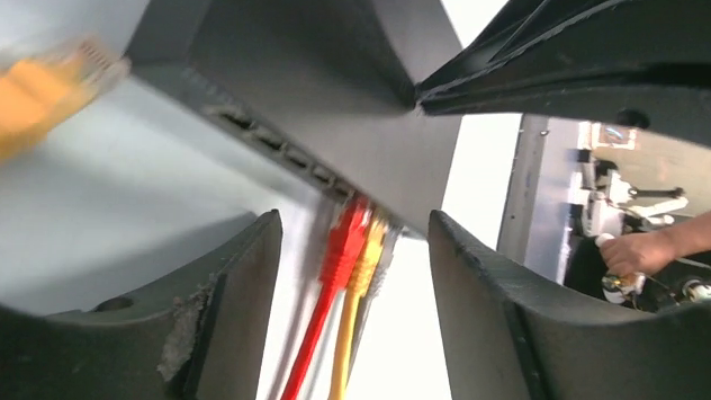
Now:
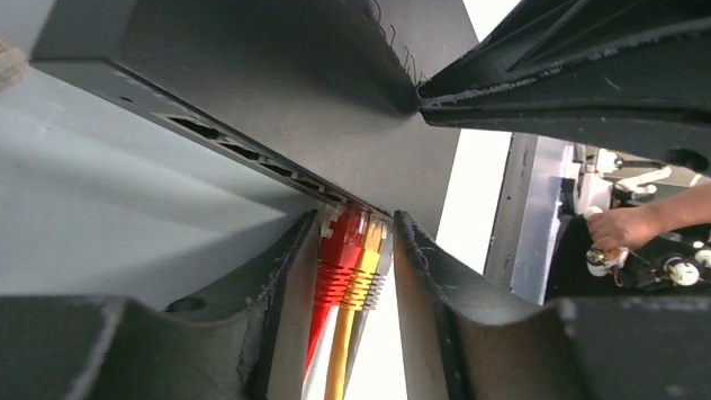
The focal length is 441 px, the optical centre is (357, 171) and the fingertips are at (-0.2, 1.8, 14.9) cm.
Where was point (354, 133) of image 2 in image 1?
[362, 127]
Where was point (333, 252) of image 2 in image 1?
[340, 242]
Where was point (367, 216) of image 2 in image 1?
[371, 210]
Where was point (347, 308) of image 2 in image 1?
[352, 293]
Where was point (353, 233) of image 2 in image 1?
[358, 225]
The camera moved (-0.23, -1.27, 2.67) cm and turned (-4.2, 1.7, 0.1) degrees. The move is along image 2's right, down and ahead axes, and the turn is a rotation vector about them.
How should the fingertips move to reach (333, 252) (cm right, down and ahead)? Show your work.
Match in image 1: (340, 242)
Lens distortion: small
Corrected for the turn = (340, 242) rotated by (4.2, -1.7, -0.1) degrees = (327, 209)
Disparity in y = 209 - 252 = -43 px
Pixels from centre = 209 - 171 = 38 px
Depth = (focal length * move down - pixels from centre * move ahead) / disparity = (441 * (-1.27) - 38 * 2.67) / (-43) = (-560.07 - 101.46) / (-43) = -661.53 / (-43) = 15.4 cm
Right of the camera = (x - centre x) * depth / focal length = (333 - 357) * 15.4 / 441 = -0.8 cm
Down from the camera = (y - centre y) * depth / focal length = (252 - 171) * 15.4 / 441 = 2.8 cm
From the fingertips = (right, down, depth) - fingertips = (-0.8, 2.8, 15.4) - (-0.2, 1.8, 14.9) = (-0.6, 1.0, 0.5) cm
Is that point where the fingertips would close? maybe
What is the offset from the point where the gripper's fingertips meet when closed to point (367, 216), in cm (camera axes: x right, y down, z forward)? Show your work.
Match in image 1: (371, 210)
Lens distortion: small
Corrected for the turn = (371, 210) rotated by (4.2, -1.7, -0.1) degrees = (358, 178)
Disparity in y = 178 - 216 = -38 px
Pixels from centre = 178 - 171 = 7 px
Depth = (focal length * move down - pixels from centre * move ahead) / disparity = (441 * (-1.27) - 7 * 2.67) / (-38) = (-560.07 - 18.69) / (-38) = -578.76 / (-38) = 15.2 cm
Right of the camera = (x - centre x) * depth / focal length = (367 - 357) * 15.2 / 441 = 0.3 cm
Down from the camera = (y - centre y) * depth / focal length = (216 - 171) * 15.2 / 441 = 1.6 cm
From the fingertips = (right, down, depth) - fingertips = (0.3, 1.6, 15.2) - (-0.2, 1.8, 14.9) = (0.5, -0.2, 0.3) cm
Is that point where the fingertips would close? yes
